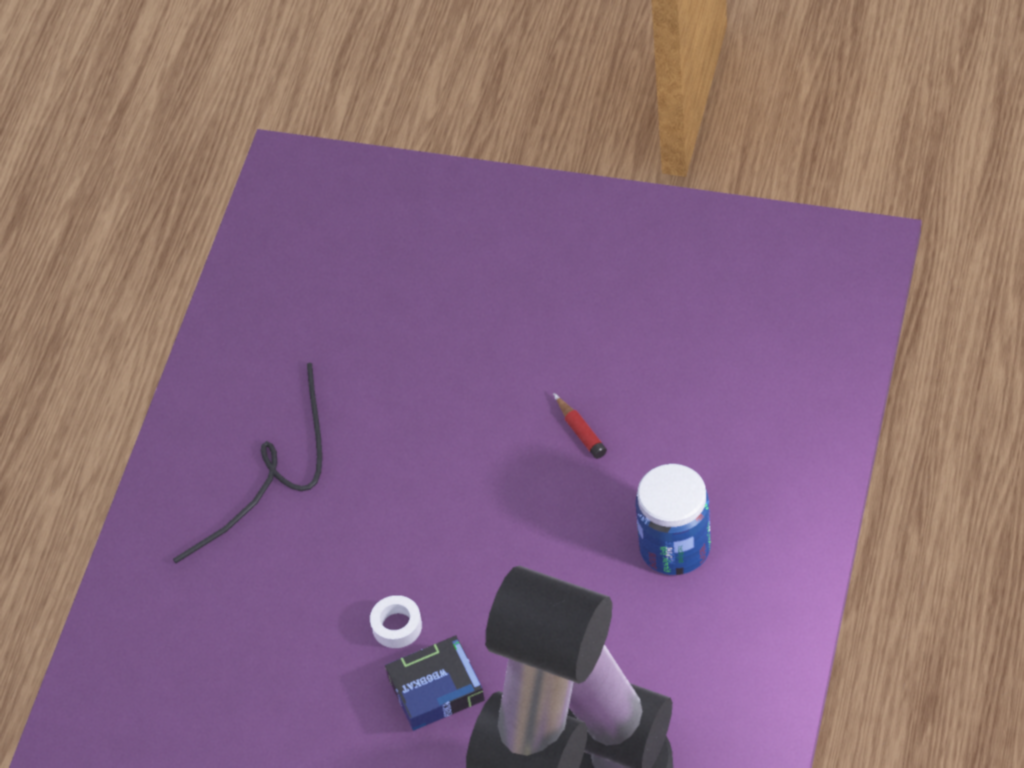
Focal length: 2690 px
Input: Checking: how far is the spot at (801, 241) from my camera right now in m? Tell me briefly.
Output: The camera is 3.05 m from the spot at (801, 241).
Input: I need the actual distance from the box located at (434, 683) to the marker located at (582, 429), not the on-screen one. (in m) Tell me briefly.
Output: My estimate is 0.35 m.
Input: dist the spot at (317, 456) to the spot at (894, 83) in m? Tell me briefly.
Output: 1.73 m or so.
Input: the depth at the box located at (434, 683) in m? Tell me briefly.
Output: Close to 2.73 m.
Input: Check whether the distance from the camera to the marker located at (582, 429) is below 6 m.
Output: Yes.
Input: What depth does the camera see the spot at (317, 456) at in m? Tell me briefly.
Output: It's about 2.92 m away.
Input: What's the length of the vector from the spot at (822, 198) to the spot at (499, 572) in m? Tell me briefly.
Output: The distance is about 1.55 m.
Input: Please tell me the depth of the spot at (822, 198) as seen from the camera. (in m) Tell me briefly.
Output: The spot at (822, 198) sits about 4.21 m away.
